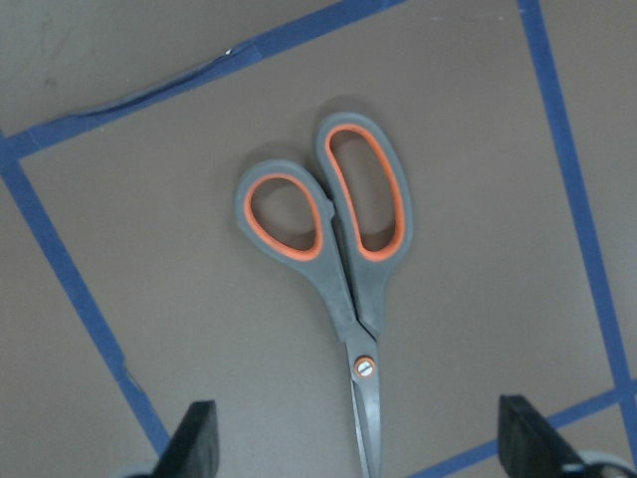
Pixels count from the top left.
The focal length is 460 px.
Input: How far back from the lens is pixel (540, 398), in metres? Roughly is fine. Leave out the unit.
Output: 0.25
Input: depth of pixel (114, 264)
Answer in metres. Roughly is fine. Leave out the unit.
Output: 0.21
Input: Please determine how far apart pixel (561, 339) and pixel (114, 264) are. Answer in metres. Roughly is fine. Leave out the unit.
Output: 0.23
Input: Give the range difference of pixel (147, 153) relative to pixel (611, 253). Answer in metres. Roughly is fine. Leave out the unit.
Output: -0.03
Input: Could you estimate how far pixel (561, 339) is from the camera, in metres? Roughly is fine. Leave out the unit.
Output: 0.24
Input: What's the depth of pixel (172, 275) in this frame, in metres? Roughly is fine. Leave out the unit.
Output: 0.22
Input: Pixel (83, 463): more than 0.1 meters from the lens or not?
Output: Yep
